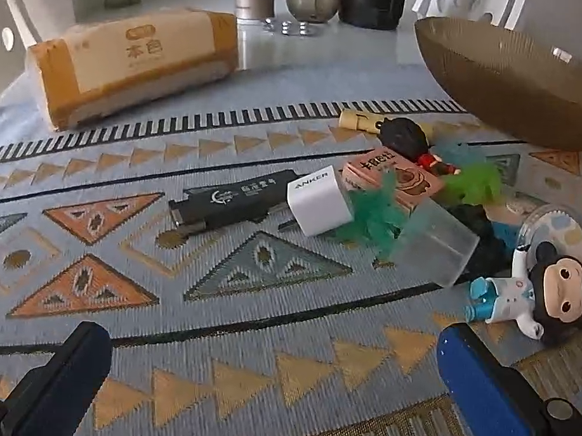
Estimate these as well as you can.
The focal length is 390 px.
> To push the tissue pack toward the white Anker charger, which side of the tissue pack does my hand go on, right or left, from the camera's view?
left
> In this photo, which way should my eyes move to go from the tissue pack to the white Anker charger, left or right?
right
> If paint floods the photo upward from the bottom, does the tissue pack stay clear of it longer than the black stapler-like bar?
yes
